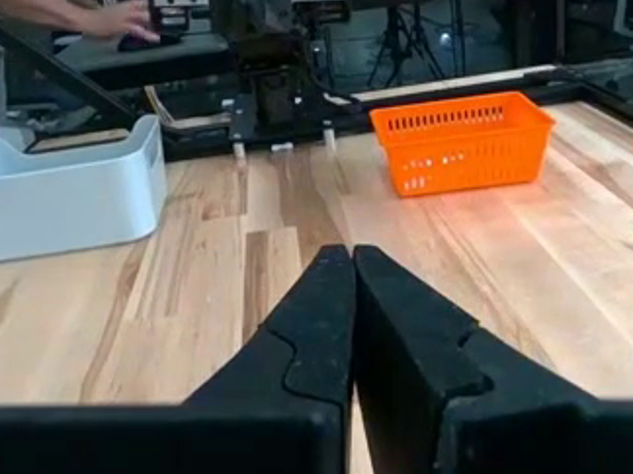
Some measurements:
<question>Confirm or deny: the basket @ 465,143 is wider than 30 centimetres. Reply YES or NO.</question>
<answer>NO.</answer>
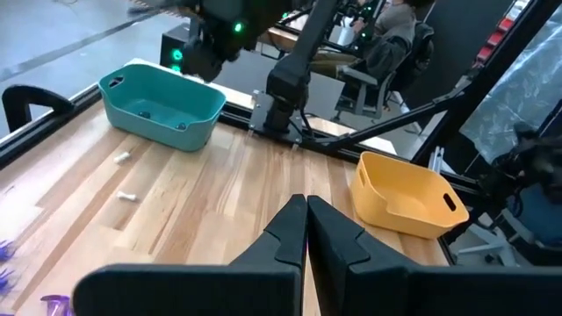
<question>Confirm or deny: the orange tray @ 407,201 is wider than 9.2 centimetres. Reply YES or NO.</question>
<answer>YES.</answer>
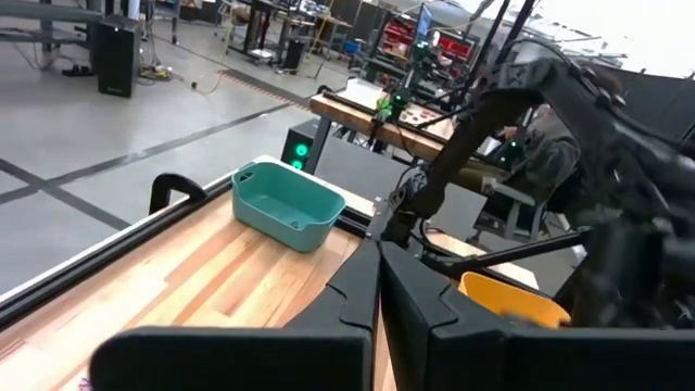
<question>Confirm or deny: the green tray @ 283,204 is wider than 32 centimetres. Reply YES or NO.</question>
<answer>NO.</answer>
